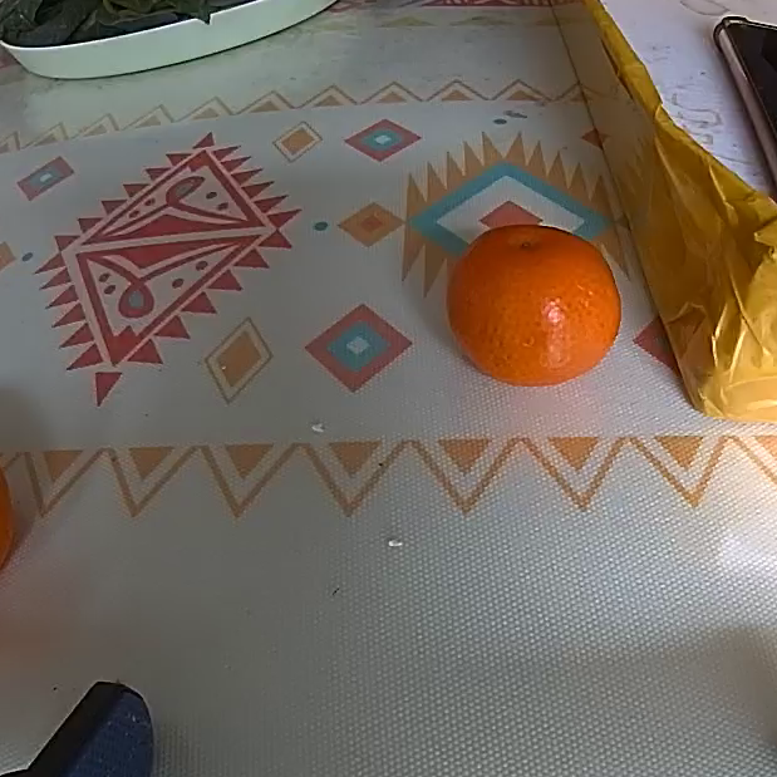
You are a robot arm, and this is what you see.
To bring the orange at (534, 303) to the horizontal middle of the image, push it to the left.
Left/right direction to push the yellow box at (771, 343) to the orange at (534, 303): left.
